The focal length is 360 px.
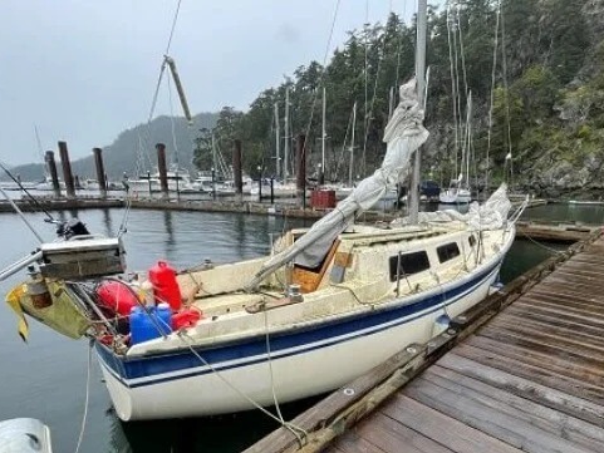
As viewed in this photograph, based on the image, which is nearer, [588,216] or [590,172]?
[588,216]

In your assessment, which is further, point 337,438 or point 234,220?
point 234,220

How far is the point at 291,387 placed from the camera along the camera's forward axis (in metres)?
5.34

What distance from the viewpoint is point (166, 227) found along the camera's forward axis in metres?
26.4

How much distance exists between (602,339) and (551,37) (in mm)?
75552

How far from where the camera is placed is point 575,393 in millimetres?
4207

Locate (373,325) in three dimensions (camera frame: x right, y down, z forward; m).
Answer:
(1.12, 1.59, 5.90)

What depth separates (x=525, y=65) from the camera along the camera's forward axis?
66114mm

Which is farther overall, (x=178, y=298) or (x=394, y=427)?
(x=178, y=298)

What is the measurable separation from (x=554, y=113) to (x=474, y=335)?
198ft

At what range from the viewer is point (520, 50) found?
66046 mm

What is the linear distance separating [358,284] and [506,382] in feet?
8.07

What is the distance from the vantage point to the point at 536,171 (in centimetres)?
4870

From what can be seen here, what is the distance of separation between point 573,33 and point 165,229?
70572 millimetres

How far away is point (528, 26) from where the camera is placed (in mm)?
65297

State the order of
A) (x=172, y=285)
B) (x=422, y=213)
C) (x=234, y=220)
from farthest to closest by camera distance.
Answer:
(x=234, y=220)
(x=422, y=213)
(x=172, y=285)

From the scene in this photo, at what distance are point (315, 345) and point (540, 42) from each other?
78589 millimetres

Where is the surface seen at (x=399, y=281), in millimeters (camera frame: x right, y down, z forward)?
(1730, 994, 6650)

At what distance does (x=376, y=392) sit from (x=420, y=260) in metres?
3.90

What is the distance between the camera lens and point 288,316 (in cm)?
520

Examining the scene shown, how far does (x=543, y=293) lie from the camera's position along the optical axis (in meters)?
8.06

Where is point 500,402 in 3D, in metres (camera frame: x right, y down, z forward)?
(2.08, 1.86, 4.00)

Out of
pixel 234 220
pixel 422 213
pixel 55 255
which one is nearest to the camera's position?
pixel 55 255
